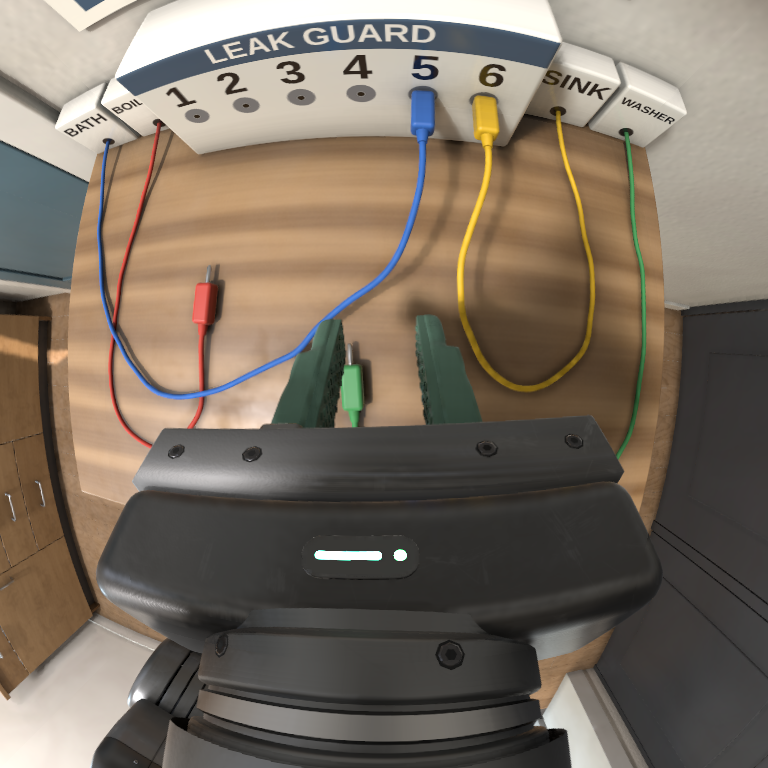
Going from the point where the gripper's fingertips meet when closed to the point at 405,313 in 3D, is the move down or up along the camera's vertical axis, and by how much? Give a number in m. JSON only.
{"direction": "up", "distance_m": 0.025}

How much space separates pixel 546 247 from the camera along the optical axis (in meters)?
0.226

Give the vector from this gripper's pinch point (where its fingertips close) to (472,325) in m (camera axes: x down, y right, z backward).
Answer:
(-0.017, 0.062, -0.071)

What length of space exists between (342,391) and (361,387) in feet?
0.041

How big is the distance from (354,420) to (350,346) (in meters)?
0.048

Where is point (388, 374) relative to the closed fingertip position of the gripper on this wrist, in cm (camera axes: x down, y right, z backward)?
(1.6, 0.5, -7.6)

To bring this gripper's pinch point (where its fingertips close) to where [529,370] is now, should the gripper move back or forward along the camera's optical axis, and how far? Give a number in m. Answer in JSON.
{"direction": "forward", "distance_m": 0.073}

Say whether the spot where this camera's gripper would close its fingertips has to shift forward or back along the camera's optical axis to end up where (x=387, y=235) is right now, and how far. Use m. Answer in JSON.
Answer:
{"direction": "forward", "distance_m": 0.067}

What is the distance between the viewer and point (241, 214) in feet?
0.757

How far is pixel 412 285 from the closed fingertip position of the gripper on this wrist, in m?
0.085

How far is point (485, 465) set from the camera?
0.222ft

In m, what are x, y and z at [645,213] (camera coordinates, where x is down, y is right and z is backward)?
(-0.144, 0.220, -0.218)

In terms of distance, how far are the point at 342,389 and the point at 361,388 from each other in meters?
0.012

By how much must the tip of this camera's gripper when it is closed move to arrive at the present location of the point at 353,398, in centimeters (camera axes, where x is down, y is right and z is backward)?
(3.1, -1.8, -6.4)

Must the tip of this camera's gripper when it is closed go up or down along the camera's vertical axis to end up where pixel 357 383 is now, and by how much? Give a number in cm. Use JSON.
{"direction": "down", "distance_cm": 2.2}

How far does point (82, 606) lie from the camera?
1065 mm

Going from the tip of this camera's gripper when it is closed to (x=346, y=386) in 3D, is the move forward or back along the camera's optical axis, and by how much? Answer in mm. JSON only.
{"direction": "forward", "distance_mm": 64}

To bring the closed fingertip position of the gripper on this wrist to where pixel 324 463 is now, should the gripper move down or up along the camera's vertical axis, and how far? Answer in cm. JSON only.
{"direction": "down", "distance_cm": 3.8}

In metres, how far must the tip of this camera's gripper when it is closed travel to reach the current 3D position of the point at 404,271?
0.089

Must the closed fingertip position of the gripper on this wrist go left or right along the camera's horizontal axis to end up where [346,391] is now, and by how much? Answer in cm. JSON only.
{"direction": "left", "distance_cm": 2.2}
